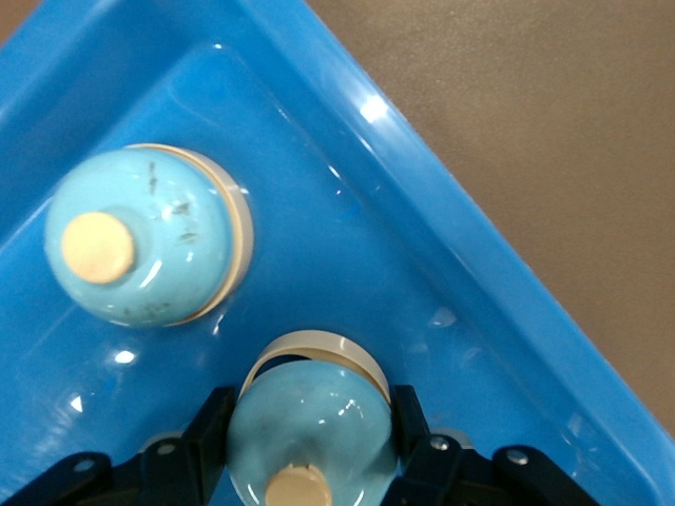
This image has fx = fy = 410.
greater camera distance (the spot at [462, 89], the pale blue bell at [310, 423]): The spot at [462, 89]
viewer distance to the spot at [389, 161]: 117 millimetres
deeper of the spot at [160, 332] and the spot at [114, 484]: The spot at [160, 332]
